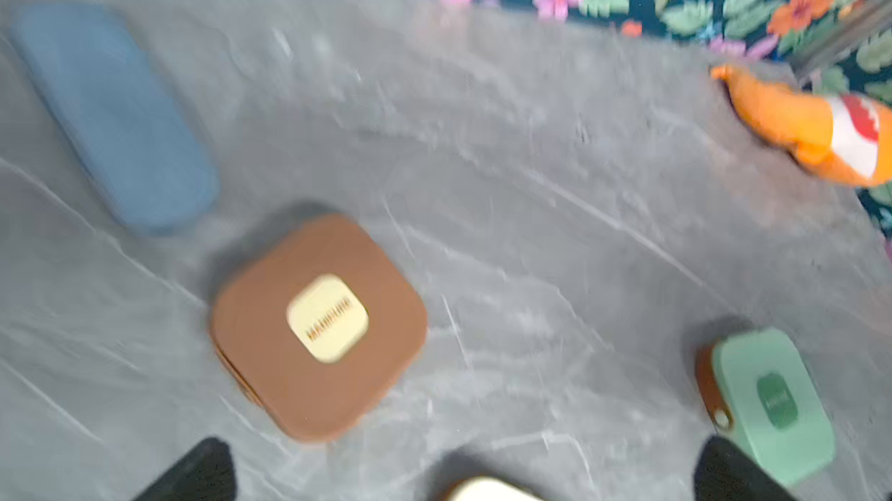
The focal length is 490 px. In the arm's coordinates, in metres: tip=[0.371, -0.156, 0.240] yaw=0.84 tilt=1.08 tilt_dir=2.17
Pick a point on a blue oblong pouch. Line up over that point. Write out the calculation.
Blue oblong pouch: pixel (114, 117)
Where the gripper would land: (308, 493)
Gap right in the image ≈ -0.147 m
Gap up in the image ≈ 0.179 m
Image right, in the arm's axes = (cos(yaw), sin(yaw)) = (cos(0.84), sin(0.84)) = (0.667, 0.745)
Image up, in the arm's axes = (-sin(yaw), cos(yaw)) = (-0.745, 0.667)
Move = gap right × image right + gap up × image up = -0.147 × (0.667, 0.745) + 0.179 × (-0.745, 0.667) = (-0.231, 0.010) m
Goal = tip + move = (0.371, -0.156) + (-0.231, 0.010) = (0.140, -0.146) m
Length of the move = √((-0.231)² + 0.010²) = 0.231 m
Lined up before moving (within 0.02 m)? 0.231 ≥ 0.02, so no
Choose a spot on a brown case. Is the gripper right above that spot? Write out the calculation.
Brown case: pixel (320, 326)
Where the gripper would land: (308, 493)
Gap right in the image ≈ -0.011 m (as if seen from straight overhead; perspective puts the point's pixel right of the landing spot)
Gap up in the image ≈ 0.080 m
Image right, in the arm's axes = (cos(yaw), sin(yaw)) = (cos(0.84), sin(0.84)) = (0.667, 0.745)
Image up, in the arm's axes = (-sin(yaw), cos(yaw)) = (-0.745, 0.667)
Move = gap right × image right + gap up × image up = -0.011 × (0.667, 0.745) + 0.080 × (-0.745, 0.667) = (-0.067, 0.045) m
Goal = tip + move = (0.371, -0.156) + (-0.067, 0.045) = (0.304, -0.111) m
Length of the move = √((-0.067)² + 0.045²) = 0.081 m
Lined up (within 0.02 m)? 0.081 ≥ 0.02, so no
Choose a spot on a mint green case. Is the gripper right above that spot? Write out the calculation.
Mint green case: pixel (773, 403)
Where the gripper would land: (308, 493)
Gap right in the image ≈ 0.367 m
Gap up in the image ≈ 0.061 m
Image right, in the arm's axes = (cos(yaw), sin(yaw)) = (cos(0.84), sin(0.84)) = (0.667, 0.745)
Image up, in the arm's axes = (-sin(yaw), cos(yaw)) = (-0.745, 0.667)
Move = gap right × image right + gap up × image up = 0.367 × (0.667, 0.745) + 0.061 × (-0.745, 0.667) = (0.199, 0.314) m
Goal = tip + move = (0.371, -0.156) + (0.199, 0.314) = (0.570, 0.158) m
Length of the move = √(0.199² + 0.314²) = 0.372 m
Lined up (within 0.02 m)? 0.372 ≥ 0.02, so no
